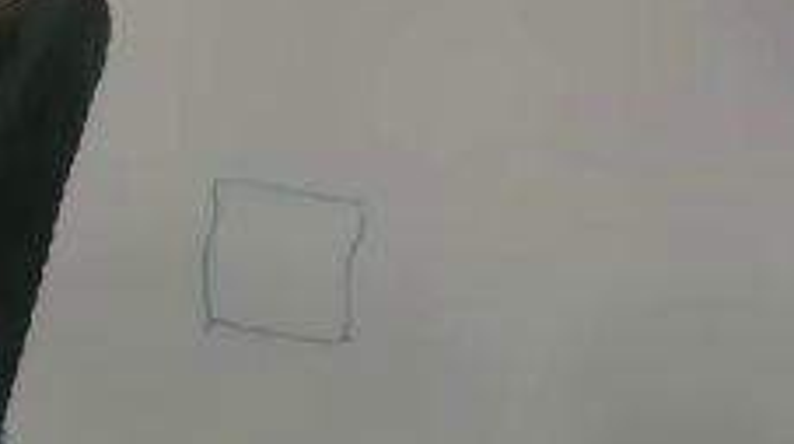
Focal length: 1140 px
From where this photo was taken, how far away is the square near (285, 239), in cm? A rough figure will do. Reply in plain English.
Looking through the camera, the square near (285, 239) is about 38 cm away.
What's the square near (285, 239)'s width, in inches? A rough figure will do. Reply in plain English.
To grasp the square near (285, 239), the gripper must open about 2 in.
